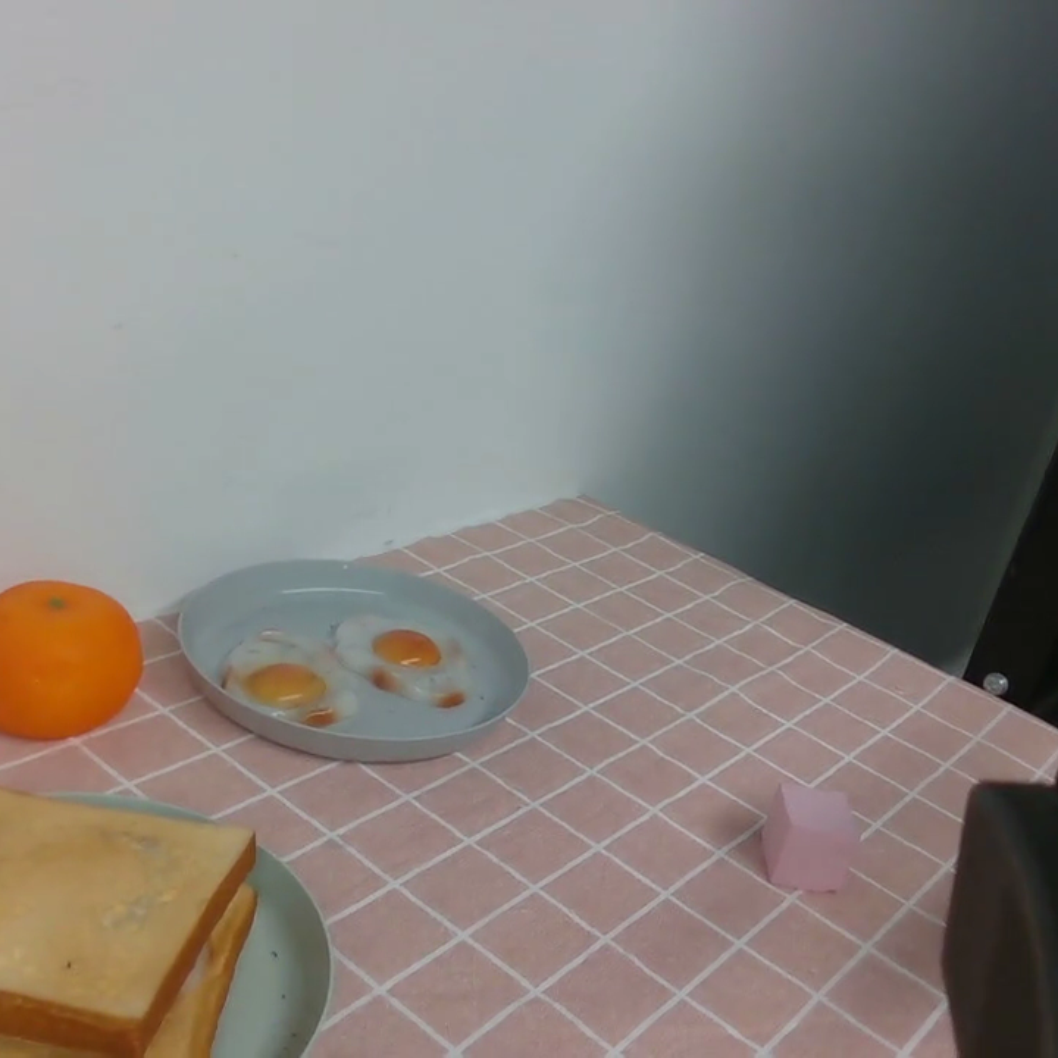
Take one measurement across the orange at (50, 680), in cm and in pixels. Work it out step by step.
Real span ≈ 7.3 cm
Edges: (50, 581), (50, 738)
Span in the image = 738 - 581 = 157 px
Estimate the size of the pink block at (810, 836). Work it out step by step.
Real span ≈ 4.9 cm
Edges: (801, 889), (818, 791)
Span in the image = sqrt((818 - 801)^2 + (889 - 791)^2) = 99 px
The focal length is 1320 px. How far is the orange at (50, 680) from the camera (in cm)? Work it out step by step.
Depth = focal length * real span / span in the image = 1320 * 7.3 / 157 = 61.4 cm
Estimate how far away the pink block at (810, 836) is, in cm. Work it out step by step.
Depth = focal length * real span / span in the image = 1320 * 4.9 / 99 = 65.3 cm
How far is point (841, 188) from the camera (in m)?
1.14
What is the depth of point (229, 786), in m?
0.64
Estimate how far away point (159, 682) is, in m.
0.71
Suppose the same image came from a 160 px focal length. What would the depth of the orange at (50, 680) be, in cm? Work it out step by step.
Depth = focal length * real span / span in the image = 160 * 7.3 / 157 = 7.4 cm
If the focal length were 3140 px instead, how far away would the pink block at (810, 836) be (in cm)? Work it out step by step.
Depth = focal length * real span / span in the image = 3140 * 4.9 / 99 = 155.4 cm
